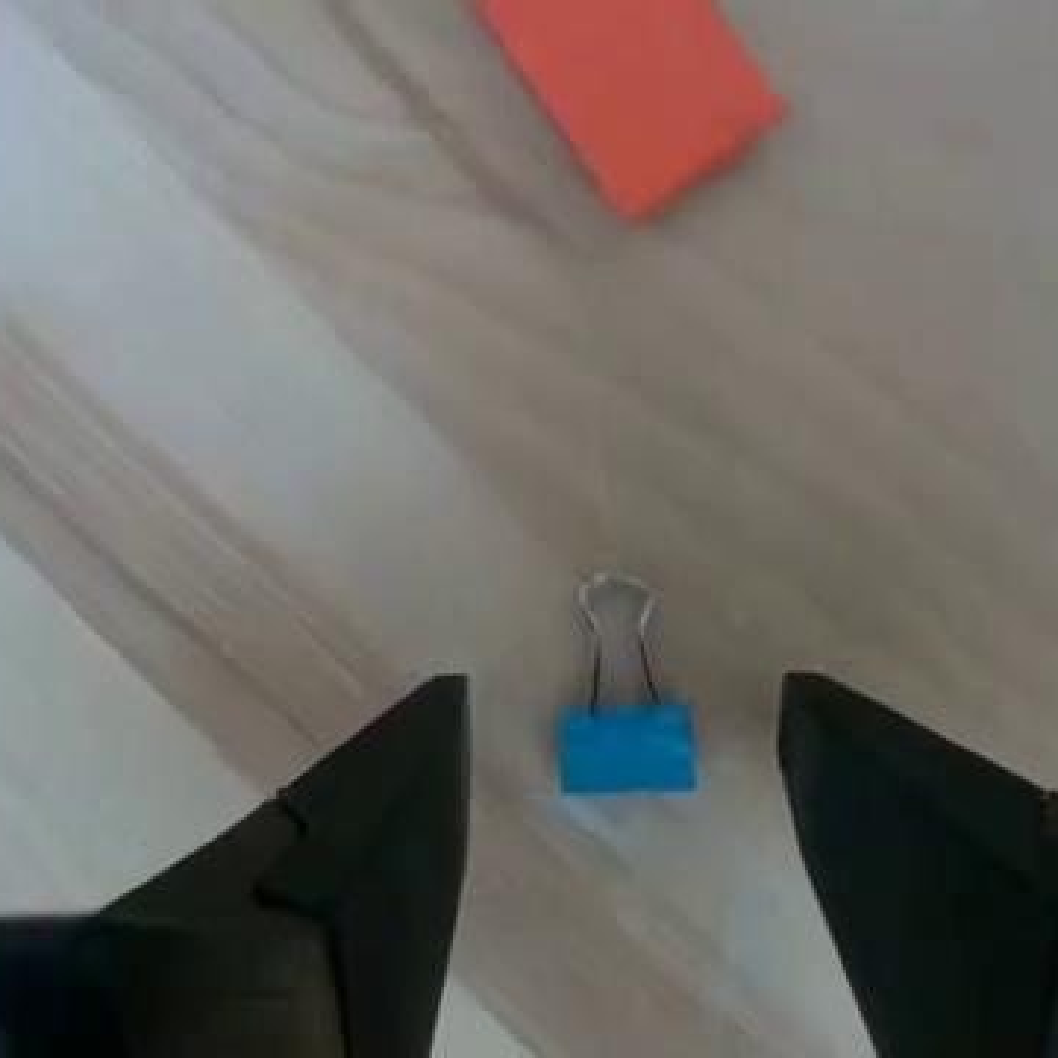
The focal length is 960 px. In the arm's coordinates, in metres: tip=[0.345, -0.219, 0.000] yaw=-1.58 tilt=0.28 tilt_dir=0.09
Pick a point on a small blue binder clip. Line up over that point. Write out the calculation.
Small blue binder clip: at (630, 745)
Spot straight below the gripper: (618, 704)
Error right in the image ~ 0.001 m
Error up in the image ~ -0.005 m
Image right, in the arm's axes = (cos(yaw), sin(yaw)) = (cos(-1.58), sin(-1.58)) = (-0.009, -1.000)
Image up, in the arm's axes = (-sin(yaw), cos(yaw)) = (1.000, -0.009)
Move = error right * image right + error up * image up = 0.001 * (-0.009, -1.000) + (-0.005) * (1.000, -0.009) = (-0.005, -0.001) m
Goal = tip + move = (0.345, -0.219) + (-0.005, -0.001) = (0.340, -0.220) m
Distance to move = sqrt((-0.005)**2 + (-0.001)**2) = 0.005 m
Already lined up (within 0.02 m)? 0.005 < 0.02, so yes
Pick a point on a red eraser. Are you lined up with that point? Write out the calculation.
Red eraser: at (630, 95)
Spot straight below the gripper: (618, 704)
Error right in the image ~ 0.000 m
Error up in the image ~ 0.065 m
Image right, in the arm's axes = (cos(yaw), sin(yaw)) = (cos(-1.58), sin(-1.58)) = (-0.009, -1.000)
Image up, in the arm's axes = (-sin(yaw), cos(yaw)) = (1.000, -0.009)
Move = error right * image right + error up * image up = 0.000 * (-0.009, -1.000) + 0.065 * (1.000, -0.009) = (0.065, -0.001) m
Goal = tip + move = (0.345, -0.219) + (0.065, -0.001) = (0.410, -0.220) m
Distance to move = sqrt(0.065**2 + (-0.001)**2) = 0.065 m
Lined up (within 0.02 m)? 0.065 >= 0.02, so no
